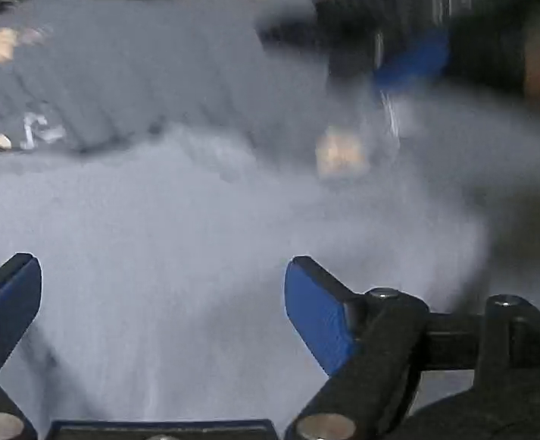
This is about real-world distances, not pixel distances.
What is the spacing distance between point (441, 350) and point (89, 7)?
39.90 inches

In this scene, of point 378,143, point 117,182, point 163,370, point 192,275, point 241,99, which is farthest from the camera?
point 241,99

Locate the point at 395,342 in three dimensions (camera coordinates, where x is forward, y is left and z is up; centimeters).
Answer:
(9.1, -2.1, -2.0)

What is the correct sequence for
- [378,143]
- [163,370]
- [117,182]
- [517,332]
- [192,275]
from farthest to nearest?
[378,143], [117,182], [192,275], [163,370], [517,332]

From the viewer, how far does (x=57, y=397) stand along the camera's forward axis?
266mm

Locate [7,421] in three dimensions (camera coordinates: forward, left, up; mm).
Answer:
(62, 31, -26)

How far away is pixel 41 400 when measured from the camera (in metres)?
0.26

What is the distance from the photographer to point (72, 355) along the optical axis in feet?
0.94

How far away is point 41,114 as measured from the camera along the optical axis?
570 millimetres

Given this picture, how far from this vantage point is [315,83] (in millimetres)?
617

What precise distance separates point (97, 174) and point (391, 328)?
14.10 inches

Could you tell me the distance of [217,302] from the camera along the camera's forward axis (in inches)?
12.42

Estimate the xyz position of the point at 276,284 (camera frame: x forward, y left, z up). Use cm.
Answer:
(32.4, -0.4, -3.7)

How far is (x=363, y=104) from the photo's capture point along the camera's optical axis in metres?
0.57

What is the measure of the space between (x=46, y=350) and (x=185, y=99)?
371 millimetres

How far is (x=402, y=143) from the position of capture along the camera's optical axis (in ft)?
1.65

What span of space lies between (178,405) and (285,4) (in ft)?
2.64

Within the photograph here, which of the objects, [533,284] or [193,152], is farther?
[193,152]

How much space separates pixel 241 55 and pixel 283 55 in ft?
0.19

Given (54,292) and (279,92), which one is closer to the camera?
(54,292)

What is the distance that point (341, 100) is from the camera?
0.57 metres

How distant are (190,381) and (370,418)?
21.9 cm

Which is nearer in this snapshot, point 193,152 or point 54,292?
point 54,292
